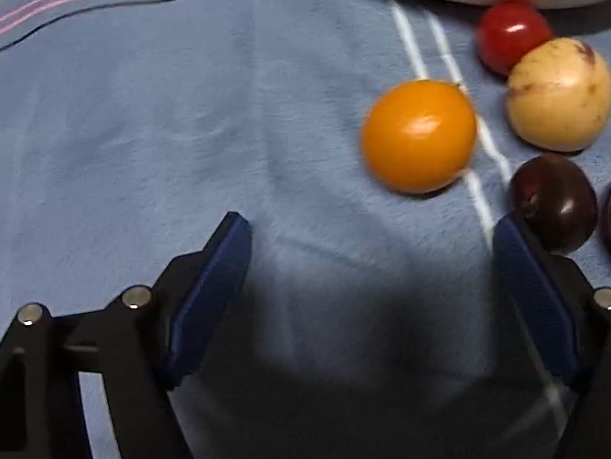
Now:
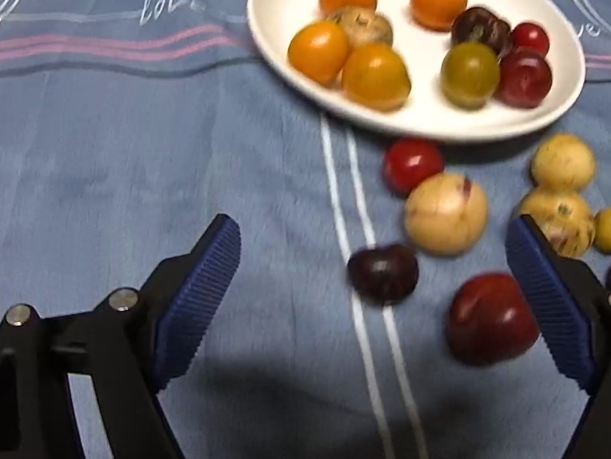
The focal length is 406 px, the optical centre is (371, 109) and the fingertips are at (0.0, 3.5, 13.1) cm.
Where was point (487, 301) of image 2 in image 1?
out of view
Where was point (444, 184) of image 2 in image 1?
[561, 50]
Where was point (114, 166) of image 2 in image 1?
[133, 113]
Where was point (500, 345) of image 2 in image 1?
out of view
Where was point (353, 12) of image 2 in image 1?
out of view
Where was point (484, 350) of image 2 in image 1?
out of view
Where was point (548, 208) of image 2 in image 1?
out of view
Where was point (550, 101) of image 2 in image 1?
out of view
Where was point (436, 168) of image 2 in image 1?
[542, 36]
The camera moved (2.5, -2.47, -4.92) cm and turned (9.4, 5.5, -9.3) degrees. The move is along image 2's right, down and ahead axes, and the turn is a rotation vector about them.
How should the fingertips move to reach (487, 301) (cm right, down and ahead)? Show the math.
Match in image 1: out of view, so can't triangulate
Depth ~ 14.4 cm
Right of the camera ~ 4.6 cm
Down from the camera ~ 7.6 cm
Offset = (right, down, depth) - fingertips = (4.6, 7.6, 14.4) - (0.0, 3.5, 13.1) = (4.6, 4.1, 1.3) cm
Between the fingers? no
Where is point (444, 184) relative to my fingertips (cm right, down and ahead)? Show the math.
Match in image 1: (561, 50)
Lens distortion: too large to triangulate
Depth ~ 18.4 cm
Right of the camera = (x - centre x) * depth / focal length = (444 - 371) * 18.4 / 406 = 3.3 cm
Down from the camera = (y - centre y) * depth / focal length = (184 - 109) * 18.4 / 406 = 3.4 cm
Offset = (right, down, depth) - fingertips = (3.3, 3.4, 18.4) - (0.0, 3.5, 13.1) = (3.3, -0.1, 5.3) cm
Between the fingers? no
